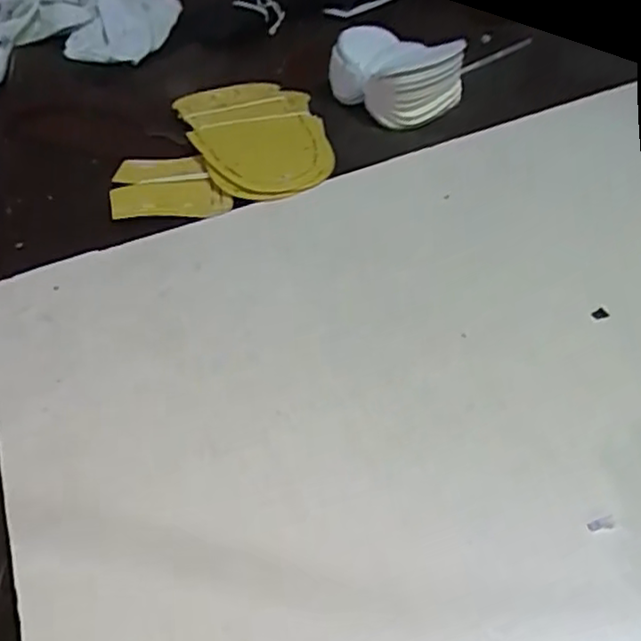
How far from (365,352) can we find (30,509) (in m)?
0.177

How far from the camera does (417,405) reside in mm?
324

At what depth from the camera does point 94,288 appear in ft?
1.340

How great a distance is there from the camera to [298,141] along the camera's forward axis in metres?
0.516

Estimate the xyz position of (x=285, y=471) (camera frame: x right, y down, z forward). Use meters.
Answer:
(-0.016, 0.068, 0.297)

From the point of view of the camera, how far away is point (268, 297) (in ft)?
1.253

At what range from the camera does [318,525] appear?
0.910ft

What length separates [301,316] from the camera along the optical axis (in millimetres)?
372

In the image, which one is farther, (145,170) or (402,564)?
(145,170)

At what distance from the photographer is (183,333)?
0.364 metres

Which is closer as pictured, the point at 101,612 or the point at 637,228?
the point at 101,612

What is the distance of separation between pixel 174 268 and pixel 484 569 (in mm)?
250

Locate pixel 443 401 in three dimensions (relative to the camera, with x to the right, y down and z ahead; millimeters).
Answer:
(61, 40, 325)

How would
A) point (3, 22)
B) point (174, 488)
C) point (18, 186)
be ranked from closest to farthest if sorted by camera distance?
1. point (174, 488)
2. point (18, 186)
3. point (3, 22)

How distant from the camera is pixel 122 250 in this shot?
1.409ft

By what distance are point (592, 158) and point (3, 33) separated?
0.730m

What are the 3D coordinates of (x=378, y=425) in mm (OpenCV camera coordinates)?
(28, 51, 317)

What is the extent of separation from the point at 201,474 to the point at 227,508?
2.2 centimetres

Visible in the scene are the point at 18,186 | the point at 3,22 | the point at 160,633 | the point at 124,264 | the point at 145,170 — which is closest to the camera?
the point at 160,633

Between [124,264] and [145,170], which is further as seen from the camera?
[145,170]

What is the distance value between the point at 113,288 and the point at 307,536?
8.27 inches

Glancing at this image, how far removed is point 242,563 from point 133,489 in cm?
6.4

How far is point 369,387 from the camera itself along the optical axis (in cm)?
33.6
